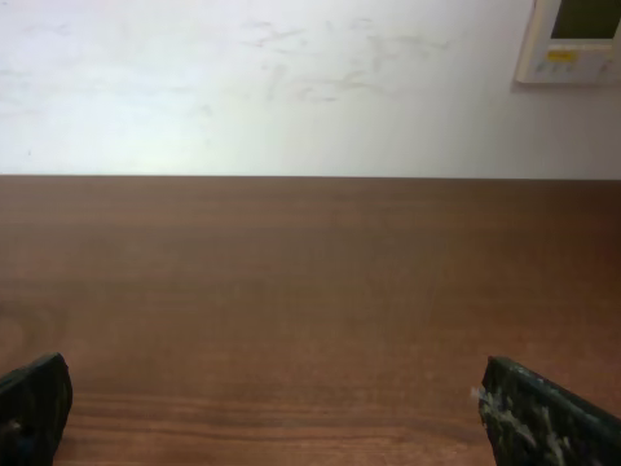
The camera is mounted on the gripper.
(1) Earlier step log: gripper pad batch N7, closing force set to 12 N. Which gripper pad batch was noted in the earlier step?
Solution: N7
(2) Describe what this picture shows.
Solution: A bare brown wood-look surface meets a scuffed white wall, with part of a pale device with a dark screen at the top right and dark gripper fingertips in the bottom corners.
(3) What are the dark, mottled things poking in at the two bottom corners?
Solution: The gripper's fingers
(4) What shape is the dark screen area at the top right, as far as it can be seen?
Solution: Roughly rectangular
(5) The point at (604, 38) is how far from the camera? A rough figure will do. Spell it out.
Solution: Fifty-five centimetres
